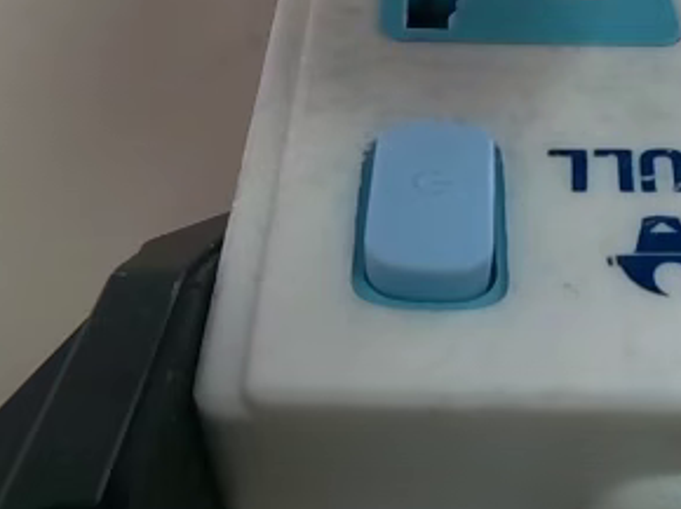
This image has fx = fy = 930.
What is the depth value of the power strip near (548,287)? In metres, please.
roughly 0.076 m
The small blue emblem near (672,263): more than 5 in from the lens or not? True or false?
false
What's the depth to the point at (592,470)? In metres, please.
roughly 0.077 m
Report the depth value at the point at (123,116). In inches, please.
roughly 5.5 in
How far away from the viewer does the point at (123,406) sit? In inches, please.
roughly 2.6 in
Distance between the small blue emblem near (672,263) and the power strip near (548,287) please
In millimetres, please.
roughly 11 mm
